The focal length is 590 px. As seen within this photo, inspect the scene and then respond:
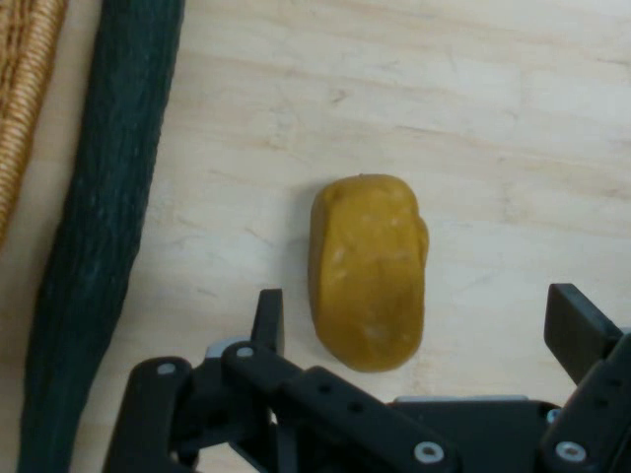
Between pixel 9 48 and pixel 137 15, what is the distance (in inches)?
2.81

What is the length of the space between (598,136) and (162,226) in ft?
0.839

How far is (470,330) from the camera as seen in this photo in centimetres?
31.4

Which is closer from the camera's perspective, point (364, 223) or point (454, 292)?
point (364, 223)

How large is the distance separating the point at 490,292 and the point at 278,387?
0.739 feet

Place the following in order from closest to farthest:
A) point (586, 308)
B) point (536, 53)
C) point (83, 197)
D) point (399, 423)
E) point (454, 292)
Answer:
point (399, 423)
point (586, 308)
point (83, 197)
point (454, 292)
point (536, 53)

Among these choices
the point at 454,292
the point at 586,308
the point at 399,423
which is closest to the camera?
the point at 399,423

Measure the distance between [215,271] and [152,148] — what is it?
67 millimetres

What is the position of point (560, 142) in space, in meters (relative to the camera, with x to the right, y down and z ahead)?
(0.142, -0.054, 0.350)

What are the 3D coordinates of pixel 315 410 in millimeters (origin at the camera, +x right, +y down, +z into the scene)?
(0, 32, 109)

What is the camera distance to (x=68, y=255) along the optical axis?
0.256 metres

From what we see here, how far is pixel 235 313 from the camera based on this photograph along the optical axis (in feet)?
0.965

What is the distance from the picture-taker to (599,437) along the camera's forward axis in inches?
3.81

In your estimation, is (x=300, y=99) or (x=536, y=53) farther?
(x=536, y=53)

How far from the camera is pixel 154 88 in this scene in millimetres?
276

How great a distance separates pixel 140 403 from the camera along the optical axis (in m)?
0.116

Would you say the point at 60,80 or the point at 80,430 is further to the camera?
the point at 60,80

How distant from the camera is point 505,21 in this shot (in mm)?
363

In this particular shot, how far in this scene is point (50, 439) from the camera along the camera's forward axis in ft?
0.821

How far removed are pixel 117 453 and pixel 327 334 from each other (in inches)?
6.76

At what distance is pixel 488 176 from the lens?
0.337 m

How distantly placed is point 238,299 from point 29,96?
130 mm

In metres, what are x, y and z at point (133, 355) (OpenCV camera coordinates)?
(-0.086, 0.056, 0.281)
